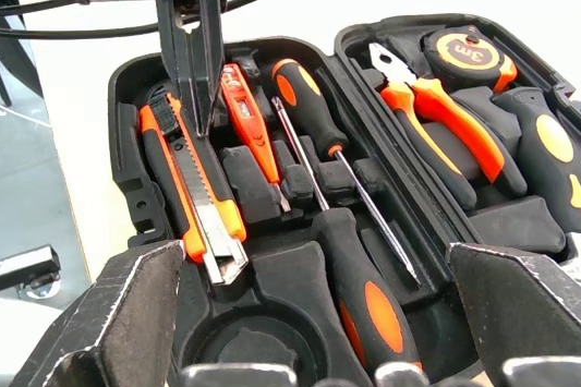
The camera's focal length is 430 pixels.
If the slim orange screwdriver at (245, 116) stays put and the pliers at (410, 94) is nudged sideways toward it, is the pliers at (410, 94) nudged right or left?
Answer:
Left
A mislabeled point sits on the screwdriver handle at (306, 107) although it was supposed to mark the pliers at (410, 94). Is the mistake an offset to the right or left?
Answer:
Left
